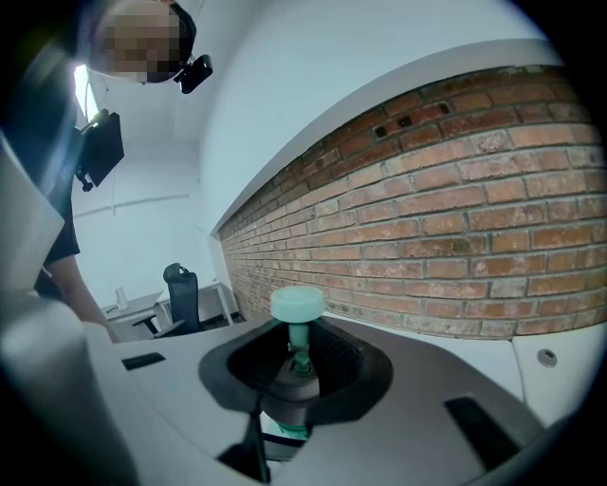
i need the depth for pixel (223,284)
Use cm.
211.2 cm
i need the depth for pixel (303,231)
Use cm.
65.3 cm
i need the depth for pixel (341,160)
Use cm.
43.9 cm
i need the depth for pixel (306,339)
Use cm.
9.9 cm
